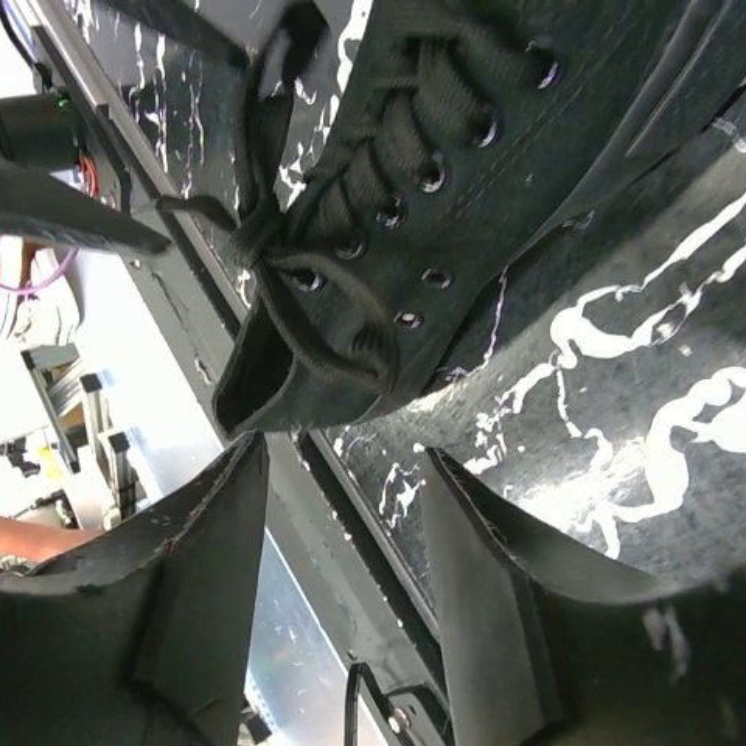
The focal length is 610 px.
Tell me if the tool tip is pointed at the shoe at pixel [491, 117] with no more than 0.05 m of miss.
No
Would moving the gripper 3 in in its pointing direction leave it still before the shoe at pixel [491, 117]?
No
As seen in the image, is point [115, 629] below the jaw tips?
Yes
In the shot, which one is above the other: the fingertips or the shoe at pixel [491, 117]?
The shoe at pixel [491, 117]
